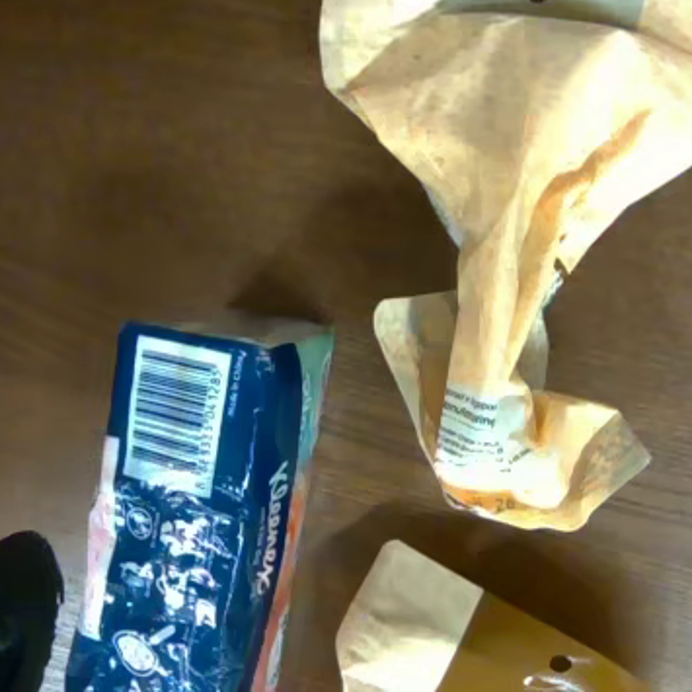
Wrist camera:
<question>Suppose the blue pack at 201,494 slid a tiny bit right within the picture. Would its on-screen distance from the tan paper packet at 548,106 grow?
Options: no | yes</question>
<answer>no</answer>
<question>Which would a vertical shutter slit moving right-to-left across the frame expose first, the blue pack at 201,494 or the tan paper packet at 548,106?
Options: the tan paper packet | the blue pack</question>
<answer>the tan paper packet</answer>
